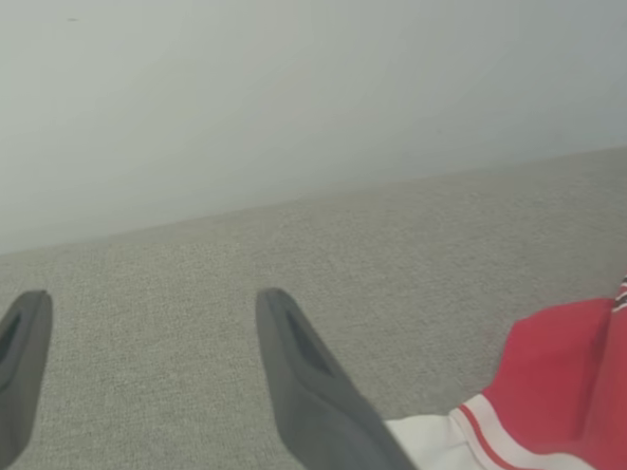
**Question:** What is the depth value of the spot at pixel <572, 393>?
Options: 10 inches | 5 inches | 21 inches
**Answer:** 10 inches

**Question:** The spot at pixel <68, 121> is how far from the camera?
Options: 14 inches | 21 inches
**Answer:** 21 inches

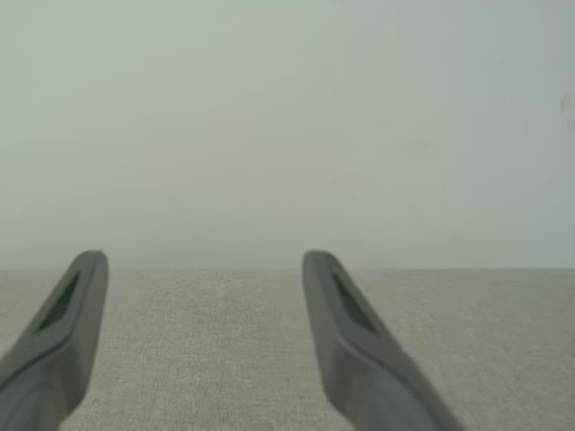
**Question:** What is the depth value of the spot at pixel <93, 230>?
Options: 36 inches | 52 inches | 26 inches
**Answer:** 26 inches

**Question:** The spot at pixel <62, 120> is how far from the camera?
Options: 15 inches | 23 inches
**Answer:** 23 inches

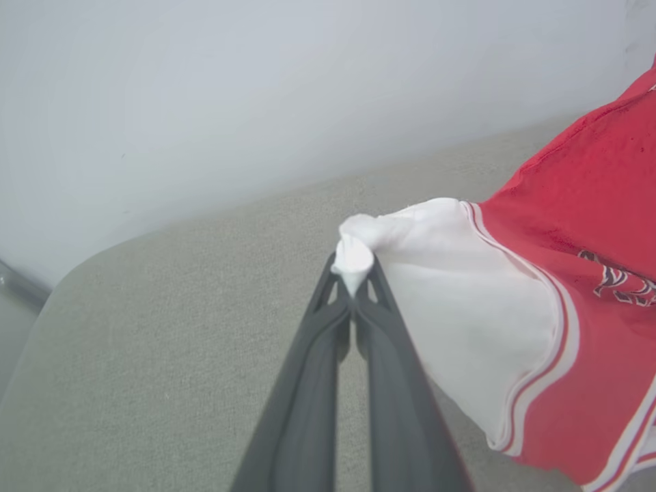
**Question:** What is the depth value of the spot at pixel <74, 290>?
Options: 32 inches | 18 inches
**Answer:** 18 inches

**Question:** The spot at pixel <184, 194> is how far from the camera?
Options: 26 inches | 55 inches | 13 inches | 6 inches
**Answer:** 26 inches

